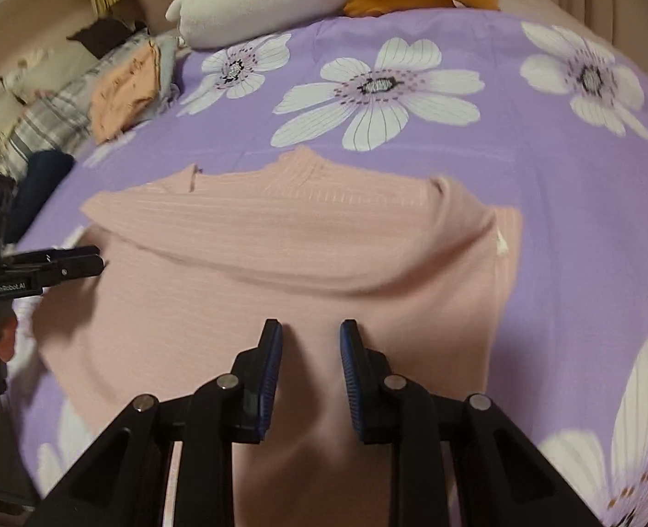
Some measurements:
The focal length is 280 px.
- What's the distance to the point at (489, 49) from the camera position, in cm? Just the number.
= 24.1
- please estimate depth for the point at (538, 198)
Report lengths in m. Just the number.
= 0.145
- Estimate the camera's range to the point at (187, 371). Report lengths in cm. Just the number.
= 12.6
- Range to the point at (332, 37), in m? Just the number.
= 0.320
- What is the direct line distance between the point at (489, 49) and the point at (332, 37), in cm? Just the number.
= 22.7
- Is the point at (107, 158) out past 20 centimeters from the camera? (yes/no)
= Yes
